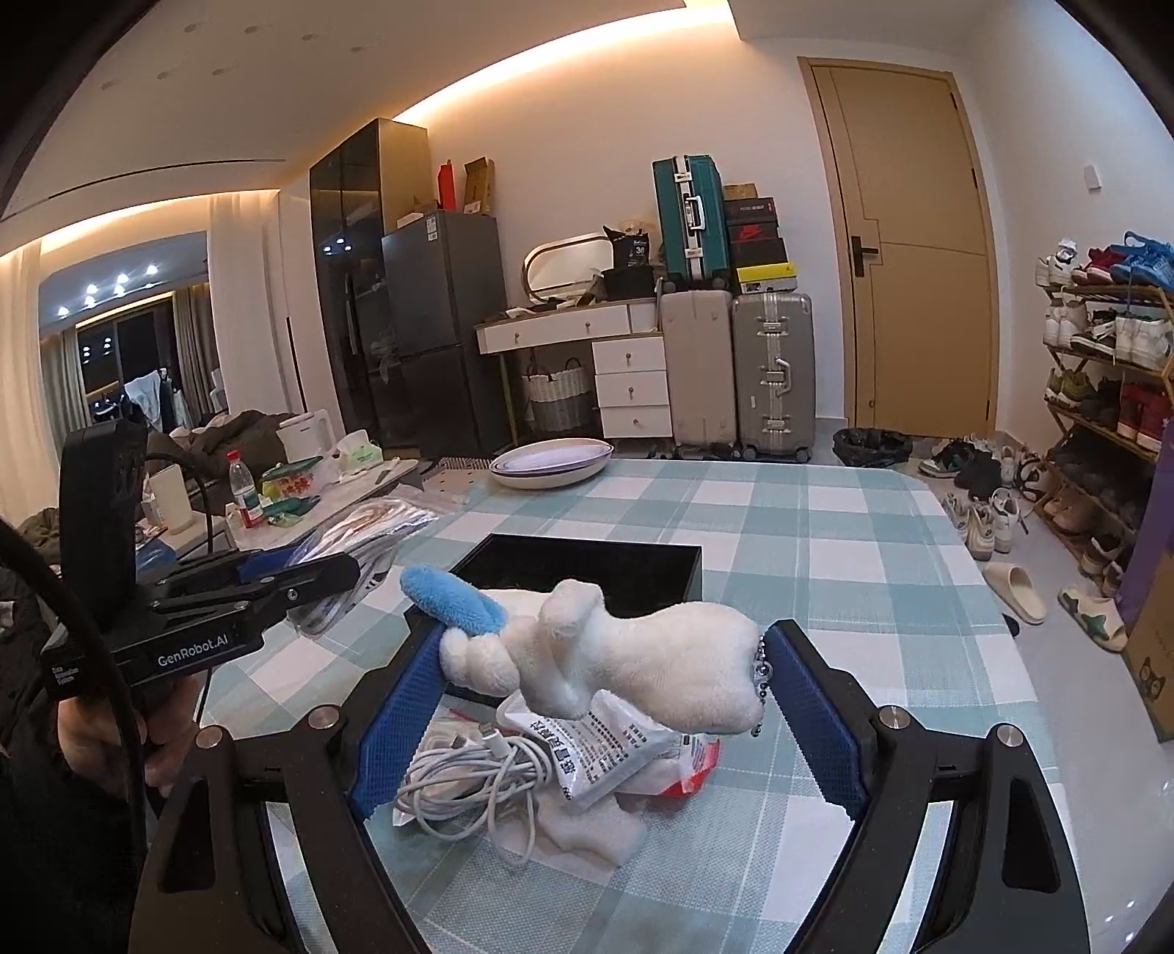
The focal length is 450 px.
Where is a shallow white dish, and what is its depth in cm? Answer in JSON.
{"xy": [540, 481], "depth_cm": 63.7}
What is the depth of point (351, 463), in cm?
120.7
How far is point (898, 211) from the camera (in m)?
1.53
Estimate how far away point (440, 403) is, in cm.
239.7
